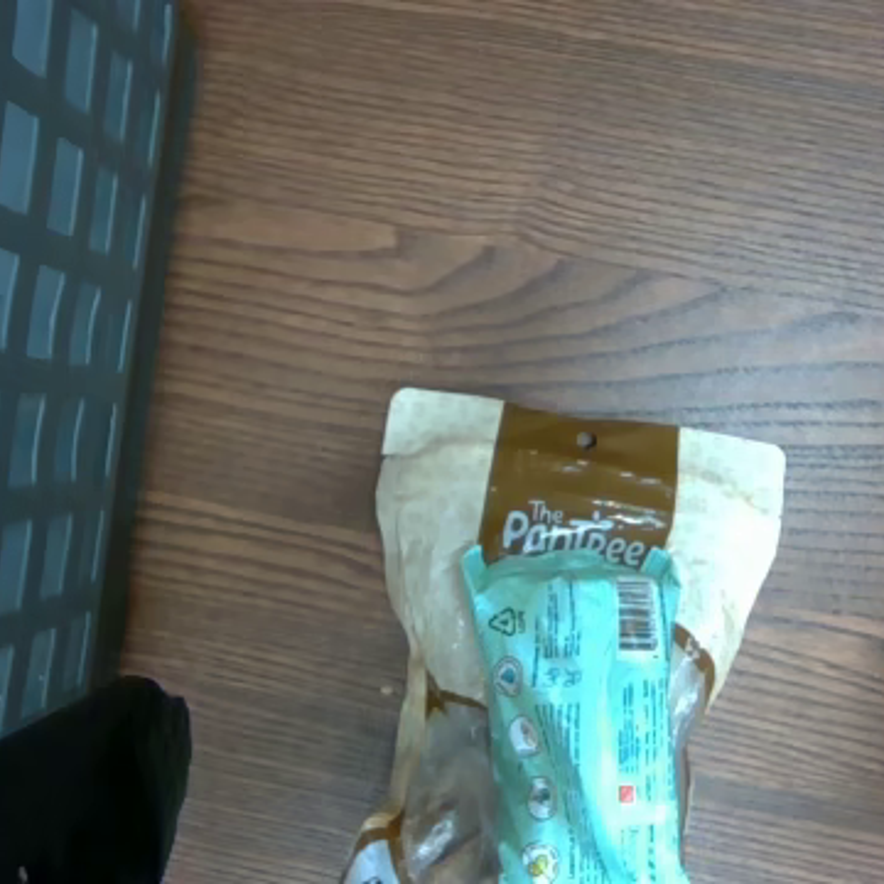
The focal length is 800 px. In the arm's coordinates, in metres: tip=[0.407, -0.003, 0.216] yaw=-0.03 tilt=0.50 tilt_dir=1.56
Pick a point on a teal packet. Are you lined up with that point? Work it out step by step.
Teal packet: pixel (575, 615)
Spot straight below the gripper: (560, 562)
Gap right in the picture: about 0.006 m
Gap up in the picture: about -0.017 m
Picture right, in the arm's axes = (cos(yaw), sin(yaw)) = (cos(-0.03), sin(-0.03)) = (1.000, -0.030)
Picture up, in the arm's axes = (-sin(yaw), cos(yaw)) = (0.030, 1.000)
Move = gap right * picture right + gap up * picture up = 0.006 * (1.000, -0.030) + (-0.017) * (0.030, 1.000) = (0.005, -0.017) m
Target = tip + move = (0.407, -0.003) + (0.005, -0.017) = (0.412, -0.020) m
Length of the move = sqrt(0.005^2 + (-0.017)^2) = 0.018 m
Lined up (within 0.02 m)? 0.018 < 0.02, so yes
